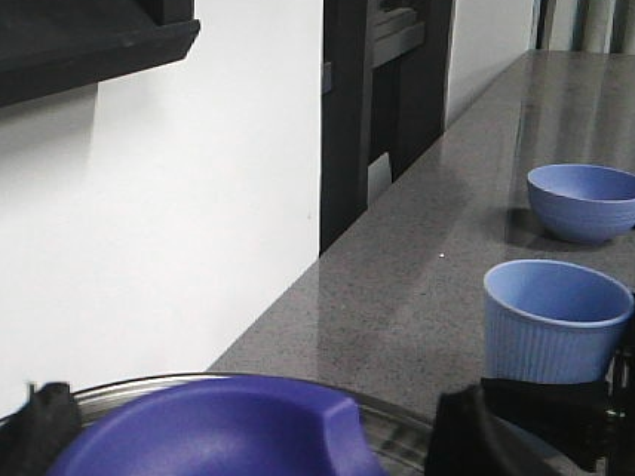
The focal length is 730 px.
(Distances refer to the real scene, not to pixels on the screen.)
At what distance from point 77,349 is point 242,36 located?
291 mm

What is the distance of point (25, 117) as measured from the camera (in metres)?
0.392

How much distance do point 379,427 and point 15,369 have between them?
0.997 ft

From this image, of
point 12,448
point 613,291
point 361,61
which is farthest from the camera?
point 361,61

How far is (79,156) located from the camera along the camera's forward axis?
439 millimetres

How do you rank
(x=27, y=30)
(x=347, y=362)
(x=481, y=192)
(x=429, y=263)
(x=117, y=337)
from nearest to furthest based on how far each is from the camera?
(x=27, y=30) < (x=117, y=337) < (x=347, y=362) < (x=429, y=263) < (x=481, y=192)

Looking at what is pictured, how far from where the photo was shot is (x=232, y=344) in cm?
69.7

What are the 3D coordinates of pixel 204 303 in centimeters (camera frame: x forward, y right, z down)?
(62.8, -9.8, 5.7)

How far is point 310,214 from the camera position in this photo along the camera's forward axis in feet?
2.721

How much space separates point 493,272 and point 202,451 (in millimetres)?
376

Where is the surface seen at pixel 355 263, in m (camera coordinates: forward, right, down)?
(0.872, 0.044, 0.030)

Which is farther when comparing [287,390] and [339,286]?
[339,286]

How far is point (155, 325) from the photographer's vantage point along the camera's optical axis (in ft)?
1.821

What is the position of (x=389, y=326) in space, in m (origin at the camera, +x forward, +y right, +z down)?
(0.743, 0.072, 0.089)

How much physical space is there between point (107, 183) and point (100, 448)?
0.390m

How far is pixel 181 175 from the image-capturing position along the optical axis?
0.552 meters

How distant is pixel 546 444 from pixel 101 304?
29.2 centimetres

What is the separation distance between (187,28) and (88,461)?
34.7 cm

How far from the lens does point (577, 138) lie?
1375 mm

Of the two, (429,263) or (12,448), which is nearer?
(12,448)

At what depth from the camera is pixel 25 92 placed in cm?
30.8

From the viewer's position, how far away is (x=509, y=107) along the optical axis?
1.606 metres

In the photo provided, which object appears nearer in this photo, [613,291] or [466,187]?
[613,291]
